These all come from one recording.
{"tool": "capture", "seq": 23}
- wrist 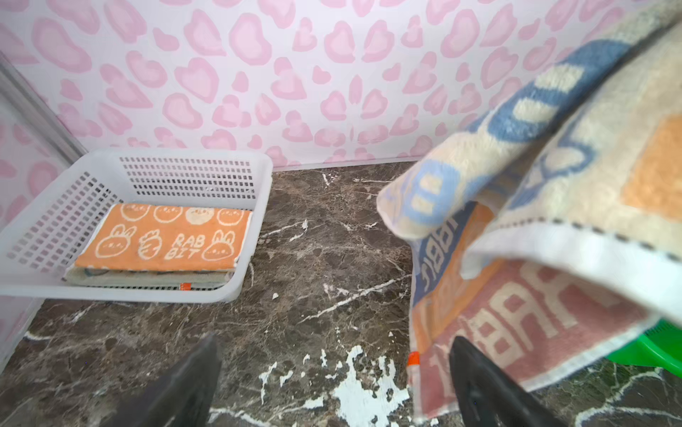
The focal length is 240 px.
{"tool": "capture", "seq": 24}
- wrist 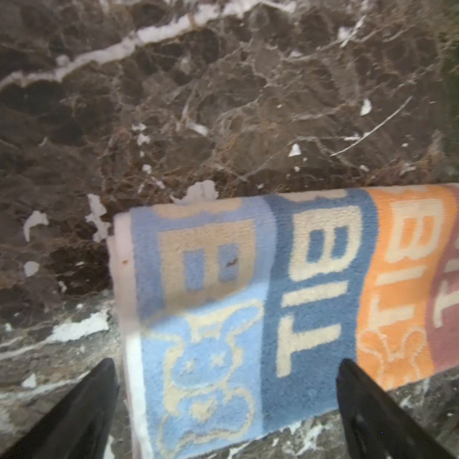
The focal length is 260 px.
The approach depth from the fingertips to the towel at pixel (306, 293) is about 4.5 centimetres.
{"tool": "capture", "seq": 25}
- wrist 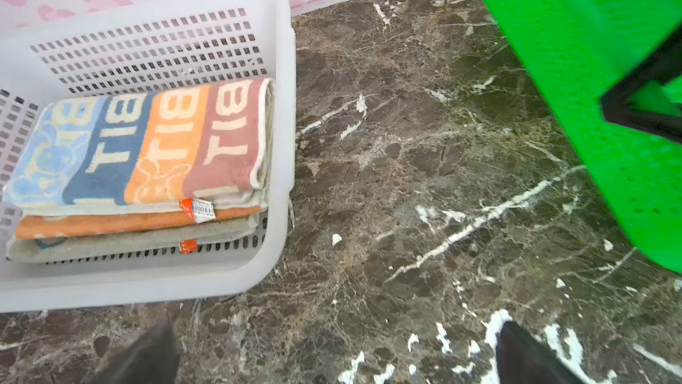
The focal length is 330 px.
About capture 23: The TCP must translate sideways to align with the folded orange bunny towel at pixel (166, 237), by 28.2 centimetres to the left.
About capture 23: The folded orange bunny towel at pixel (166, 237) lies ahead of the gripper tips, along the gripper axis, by 29.6 centimetres.
